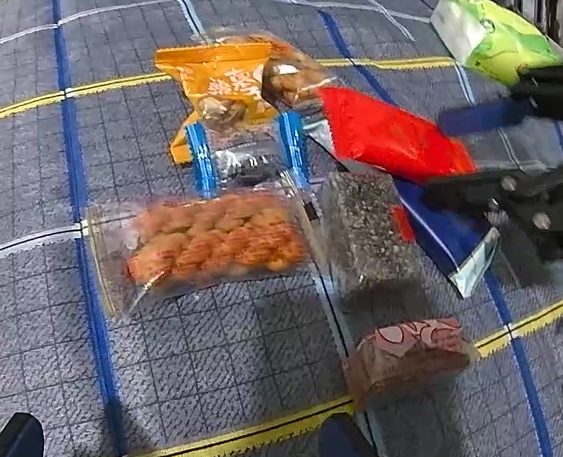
> Point column 466, row 226 is how far from the camera?
That's 20.7 centimetres.
> Give the depth of point column 95, row 293 relative to the camera.
About 16.0 centimetres from the camera.
> For this image, determine the depth of point column 162, row 127.
22.2 centimetres.
